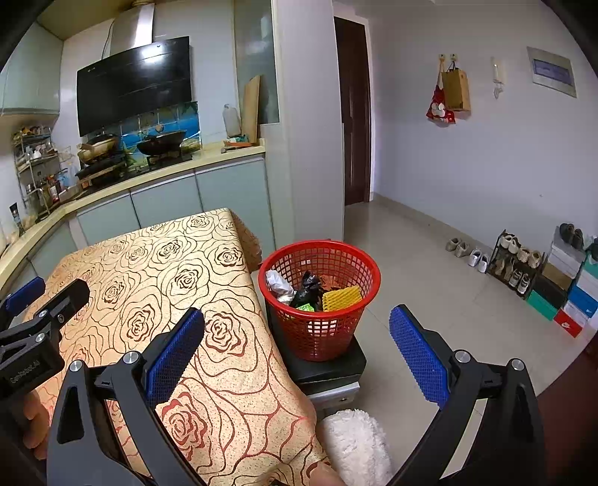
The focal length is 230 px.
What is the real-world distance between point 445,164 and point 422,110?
20.26 inches

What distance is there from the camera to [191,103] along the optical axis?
1.272 metres

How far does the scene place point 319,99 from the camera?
89.2 cm

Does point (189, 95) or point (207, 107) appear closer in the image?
point (189, 95)

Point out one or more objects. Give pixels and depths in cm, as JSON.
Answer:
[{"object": "dark box", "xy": [325, 368], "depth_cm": 41.1}]

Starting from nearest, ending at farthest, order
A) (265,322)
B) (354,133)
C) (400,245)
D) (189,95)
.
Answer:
1. (265,322)
2. (189,95)
3. (400,245)
4. (354,133)

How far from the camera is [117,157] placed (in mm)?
962

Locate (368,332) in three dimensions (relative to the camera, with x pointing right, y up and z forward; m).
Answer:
(0.346, -0.424, 1.027)

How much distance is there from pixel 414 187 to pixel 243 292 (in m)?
2.079

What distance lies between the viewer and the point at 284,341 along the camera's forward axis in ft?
1.525

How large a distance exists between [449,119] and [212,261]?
1.888m

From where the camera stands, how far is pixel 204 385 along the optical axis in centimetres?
20.8

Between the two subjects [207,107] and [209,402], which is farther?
[207,107]

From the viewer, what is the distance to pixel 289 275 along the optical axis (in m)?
0.474

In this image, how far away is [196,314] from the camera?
0.322 ft

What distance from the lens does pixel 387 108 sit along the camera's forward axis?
72.00 inches

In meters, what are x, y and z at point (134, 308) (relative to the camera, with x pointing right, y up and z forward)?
(-0.277, -0.108, 0.310)

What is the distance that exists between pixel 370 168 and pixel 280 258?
2.209 m
